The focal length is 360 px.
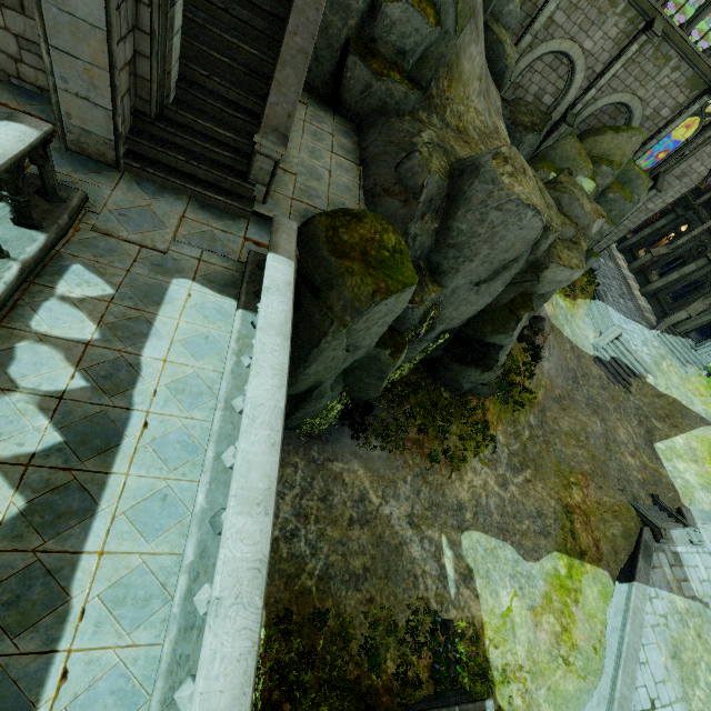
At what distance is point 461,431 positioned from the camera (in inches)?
585

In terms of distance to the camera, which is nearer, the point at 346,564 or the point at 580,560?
the point at 346,564

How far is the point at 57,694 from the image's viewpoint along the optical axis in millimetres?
2912

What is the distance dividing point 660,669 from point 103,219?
68.8ft

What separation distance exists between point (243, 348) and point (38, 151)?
132 inches

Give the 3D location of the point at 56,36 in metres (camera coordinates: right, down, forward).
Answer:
(-3.84, -4.10, 4.56)

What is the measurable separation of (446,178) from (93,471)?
9.03 metres

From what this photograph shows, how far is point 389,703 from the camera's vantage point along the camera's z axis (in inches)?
355

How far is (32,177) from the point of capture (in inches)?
198

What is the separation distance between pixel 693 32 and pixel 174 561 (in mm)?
33355

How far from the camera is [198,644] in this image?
3213 mm

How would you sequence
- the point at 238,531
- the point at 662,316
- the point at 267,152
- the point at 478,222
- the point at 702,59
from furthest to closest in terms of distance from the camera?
the point at 662,316, the point at 702,59, the point at 478,222, the point at 267,152, the point at 238,531

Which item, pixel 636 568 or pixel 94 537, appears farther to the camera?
pixel 636 568

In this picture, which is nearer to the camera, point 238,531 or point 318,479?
point 238,531

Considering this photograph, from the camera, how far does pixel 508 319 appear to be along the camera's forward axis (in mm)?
12641

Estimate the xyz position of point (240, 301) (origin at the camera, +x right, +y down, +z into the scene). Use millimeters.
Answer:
(-1769, -829, 5469)

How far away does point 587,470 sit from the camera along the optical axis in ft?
57.0

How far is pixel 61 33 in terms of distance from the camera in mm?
4543

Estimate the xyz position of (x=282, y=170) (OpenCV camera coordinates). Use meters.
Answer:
(-1.61, -4.10, 7.88)

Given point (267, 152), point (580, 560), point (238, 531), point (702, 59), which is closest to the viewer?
point (238, 531)

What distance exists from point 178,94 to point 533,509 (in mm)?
17773

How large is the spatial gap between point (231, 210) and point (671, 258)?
35.6 metres

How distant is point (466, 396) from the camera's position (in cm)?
1554
